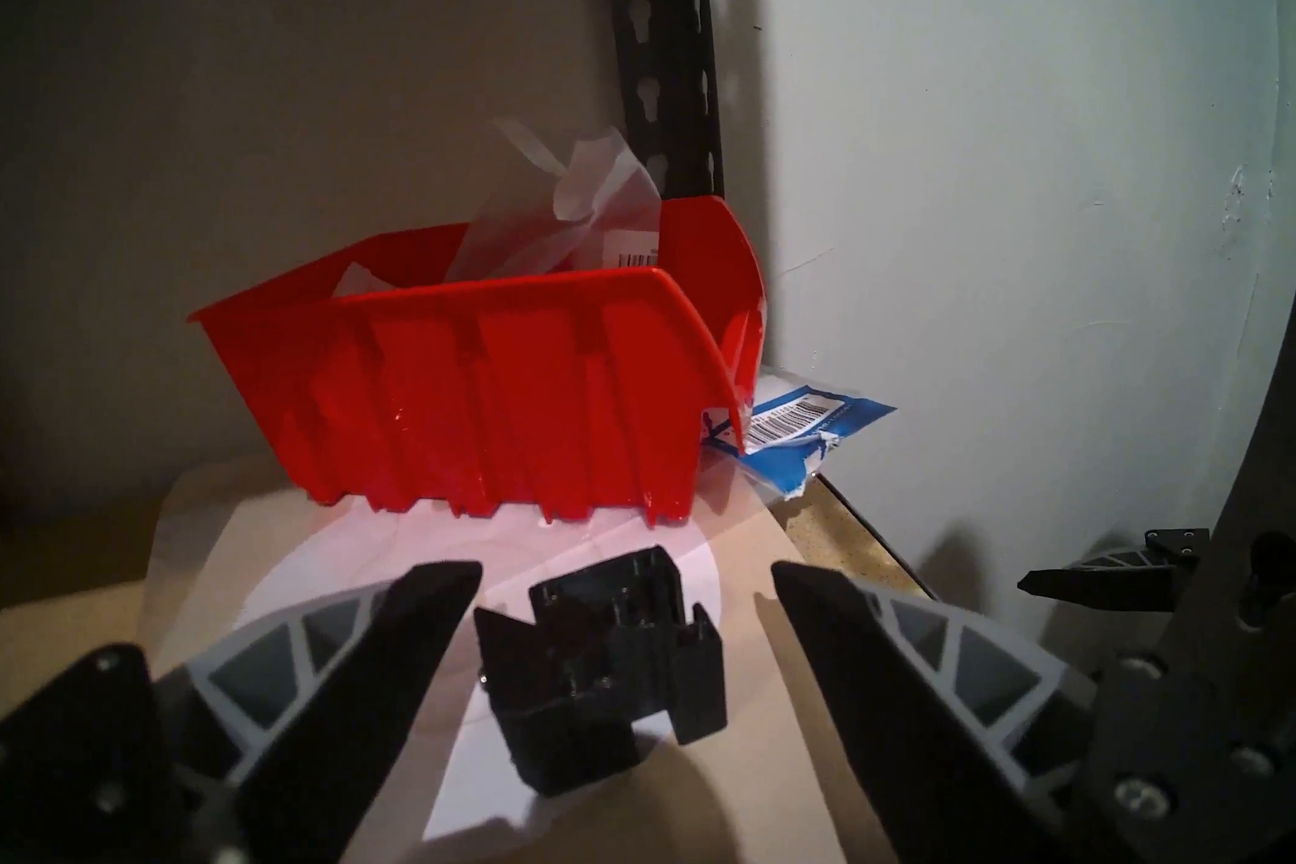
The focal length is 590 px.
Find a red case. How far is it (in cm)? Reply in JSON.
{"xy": [558, 389], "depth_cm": 14.9}
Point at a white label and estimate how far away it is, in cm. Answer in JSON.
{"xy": [791, 419], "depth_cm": 20.2}
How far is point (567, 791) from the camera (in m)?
0.106
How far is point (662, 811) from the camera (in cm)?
10.2
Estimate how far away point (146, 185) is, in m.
0.260
